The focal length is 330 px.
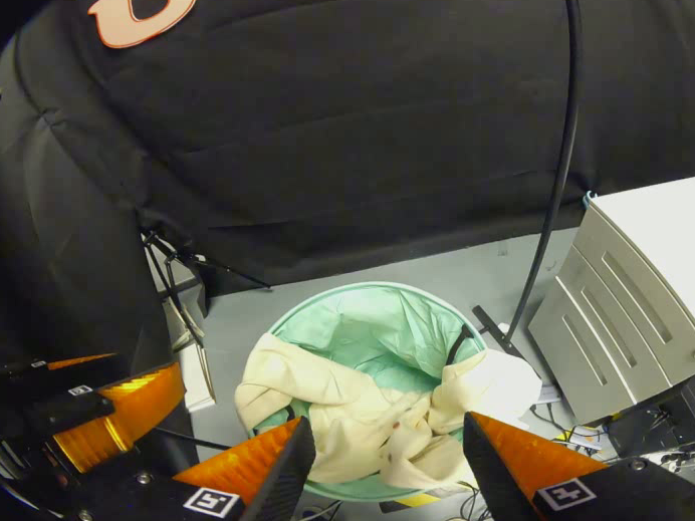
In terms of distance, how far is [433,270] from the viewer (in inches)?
43.39

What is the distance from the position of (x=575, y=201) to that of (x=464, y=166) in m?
0.585

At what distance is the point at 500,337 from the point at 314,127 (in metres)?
0.830

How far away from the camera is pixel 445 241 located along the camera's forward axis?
109.4cm

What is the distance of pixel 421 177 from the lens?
0.877 meters

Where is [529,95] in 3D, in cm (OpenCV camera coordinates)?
(48.1, -52.3, 66.6)

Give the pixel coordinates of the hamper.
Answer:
[377, 301]

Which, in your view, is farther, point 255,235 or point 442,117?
point 255,235

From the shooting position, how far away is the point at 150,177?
0.747 meters

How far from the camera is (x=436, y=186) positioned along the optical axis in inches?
35.64

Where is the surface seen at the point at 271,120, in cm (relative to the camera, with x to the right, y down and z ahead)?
(-19.1, -38.5, 70.2)

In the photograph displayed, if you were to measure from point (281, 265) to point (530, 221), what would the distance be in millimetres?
935

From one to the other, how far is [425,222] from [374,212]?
0.595 ft

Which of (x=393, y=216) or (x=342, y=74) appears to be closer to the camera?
(x=342, y=74)

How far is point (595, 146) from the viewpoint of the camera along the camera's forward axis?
31.85 inches

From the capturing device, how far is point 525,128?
752mm

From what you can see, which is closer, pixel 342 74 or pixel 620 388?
pixel 620 388

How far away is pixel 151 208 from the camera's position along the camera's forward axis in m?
0.811
